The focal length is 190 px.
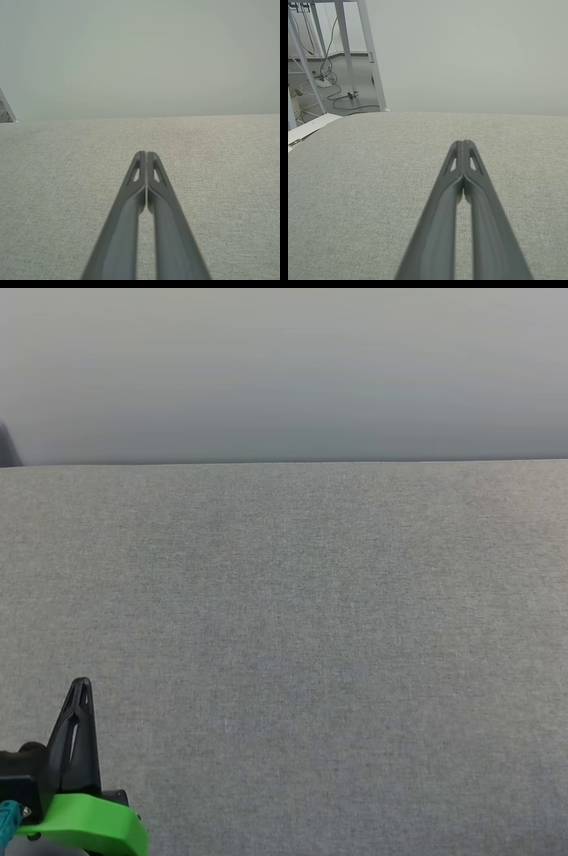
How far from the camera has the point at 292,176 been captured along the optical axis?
0.328 meters

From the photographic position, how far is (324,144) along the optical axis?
399 mm

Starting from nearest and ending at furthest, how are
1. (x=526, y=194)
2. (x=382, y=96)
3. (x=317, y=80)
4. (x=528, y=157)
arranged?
(x=526, y=194) → (x=528, y=157) → (x=382, y=96) → (x=317, y=80)

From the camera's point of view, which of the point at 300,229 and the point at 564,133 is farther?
the point at 564,133

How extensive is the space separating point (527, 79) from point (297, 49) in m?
1.302

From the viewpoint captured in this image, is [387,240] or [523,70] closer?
[387,240]

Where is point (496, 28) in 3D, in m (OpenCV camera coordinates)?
(0.203, -0.332, 0.524)

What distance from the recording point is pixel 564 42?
49.4 centimetres

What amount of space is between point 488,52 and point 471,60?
6.0 centimetres

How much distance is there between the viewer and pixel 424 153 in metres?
0.328

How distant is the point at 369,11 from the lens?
0.593 m

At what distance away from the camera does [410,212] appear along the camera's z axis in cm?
24.0

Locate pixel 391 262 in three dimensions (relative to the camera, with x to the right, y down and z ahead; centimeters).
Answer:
(-3.6, 12.3, 19.9)

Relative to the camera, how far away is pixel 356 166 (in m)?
0.323

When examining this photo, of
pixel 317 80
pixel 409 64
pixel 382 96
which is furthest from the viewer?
pixel 317 80

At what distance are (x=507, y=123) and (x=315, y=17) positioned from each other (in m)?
2.377

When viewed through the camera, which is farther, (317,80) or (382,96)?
(317,80)

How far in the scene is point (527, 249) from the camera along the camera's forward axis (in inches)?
7.29

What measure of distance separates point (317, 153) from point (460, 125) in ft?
0.906

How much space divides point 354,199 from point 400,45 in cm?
53.2

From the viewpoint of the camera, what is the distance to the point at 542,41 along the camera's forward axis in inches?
20.09

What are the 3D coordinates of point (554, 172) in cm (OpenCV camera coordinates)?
(18.6, 4.9, 25.7)

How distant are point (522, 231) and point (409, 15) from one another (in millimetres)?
627
